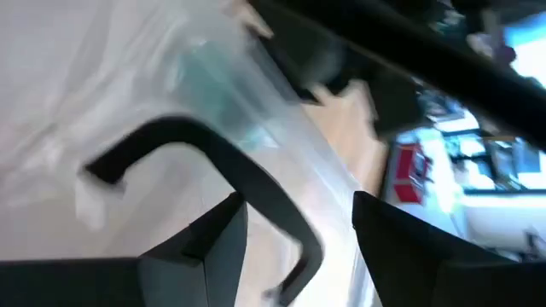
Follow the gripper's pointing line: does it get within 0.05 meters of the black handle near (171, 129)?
No.
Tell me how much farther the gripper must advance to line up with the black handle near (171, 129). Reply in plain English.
In the pointing direction, the distance still to close between the jaws and the black handle near (171, 129) is 0.175 meters.
